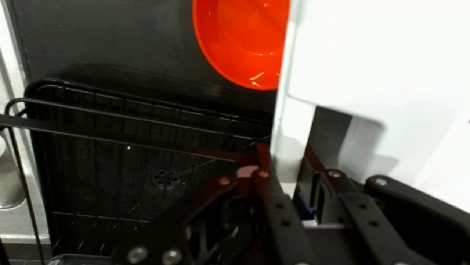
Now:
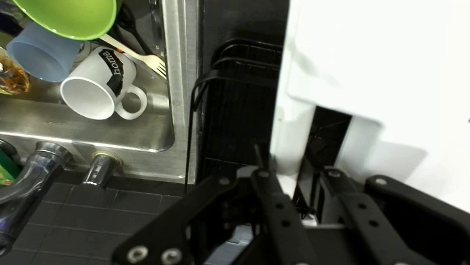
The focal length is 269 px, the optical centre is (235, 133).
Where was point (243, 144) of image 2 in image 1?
[101, 194]
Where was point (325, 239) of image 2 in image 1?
on the gripper
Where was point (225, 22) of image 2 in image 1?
[53, 63]
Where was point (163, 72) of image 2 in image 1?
hidden
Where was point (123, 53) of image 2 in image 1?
out of view
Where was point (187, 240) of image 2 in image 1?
on the gripper
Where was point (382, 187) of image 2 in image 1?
on the gripper
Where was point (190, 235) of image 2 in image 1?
on the gripper
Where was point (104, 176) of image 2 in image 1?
out of view
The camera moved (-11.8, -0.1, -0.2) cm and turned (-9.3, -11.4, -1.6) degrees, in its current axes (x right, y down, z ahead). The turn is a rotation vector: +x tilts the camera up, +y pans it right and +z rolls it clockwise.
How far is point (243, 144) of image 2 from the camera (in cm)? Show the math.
In image 1: (101, 194)
Lens distortion: small
With the camera's turn undone = (101, 194) rotated by (9.3, 11.4, 1.6) degrees = (164, 144)
Disparity in x = 164 - 243 = -79 px
Pixels from centre = 164 - 235 = -71 px
Depth = (focal length * move right - pixels from centre * move ahead) / disparity = (269 * (-11.8) - (-71) * (-0.2)) / (-79) = (-3174.2 - 14.2) / (-79) = -3188.4 / (-79) = 40.4 cm
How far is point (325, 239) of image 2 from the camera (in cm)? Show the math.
In image 1: it moves with the camera, so can't triangulate
Depth: about 8.9 cm
